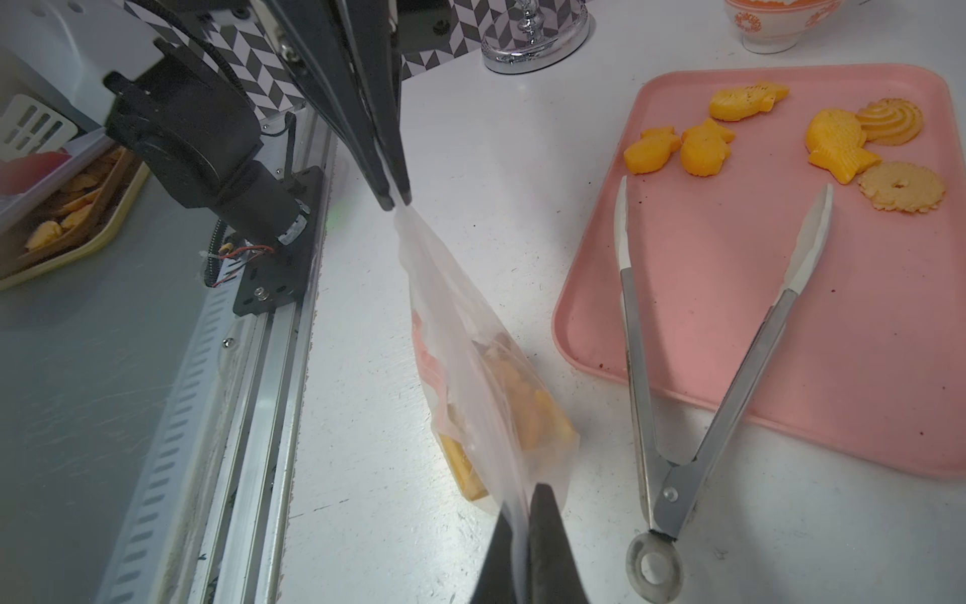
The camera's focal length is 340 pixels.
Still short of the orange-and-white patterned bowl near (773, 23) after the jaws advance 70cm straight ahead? no
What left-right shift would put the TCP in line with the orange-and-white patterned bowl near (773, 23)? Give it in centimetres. right 24.2
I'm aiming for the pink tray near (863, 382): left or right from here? right
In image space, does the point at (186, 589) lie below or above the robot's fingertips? below
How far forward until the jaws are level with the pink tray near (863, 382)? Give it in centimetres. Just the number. 8.2
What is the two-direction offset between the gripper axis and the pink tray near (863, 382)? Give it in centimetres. right 18.6, down 2.0
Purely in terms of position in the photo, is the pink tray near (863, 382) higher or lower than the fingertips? higher
